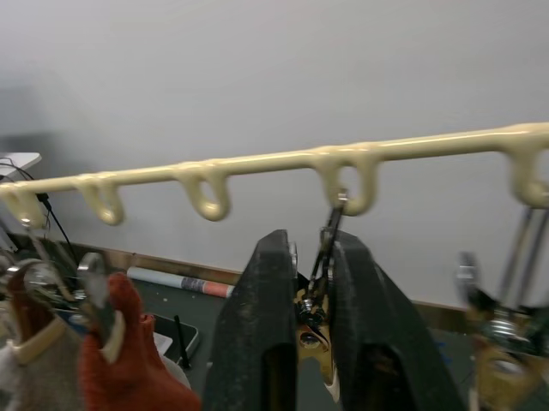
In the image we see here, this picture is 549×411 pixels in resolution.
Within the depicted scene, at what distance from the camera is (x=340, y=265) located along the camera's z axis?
3.12 inches

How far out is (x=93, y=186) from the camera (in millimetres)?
118

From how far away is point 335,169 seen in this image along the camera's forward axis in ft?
0.318

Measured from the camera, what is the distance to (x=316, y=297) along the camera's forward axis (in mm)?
89

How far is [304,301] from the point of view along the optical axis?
0.282ft

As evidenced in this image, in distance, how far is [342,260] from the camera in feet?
0.259
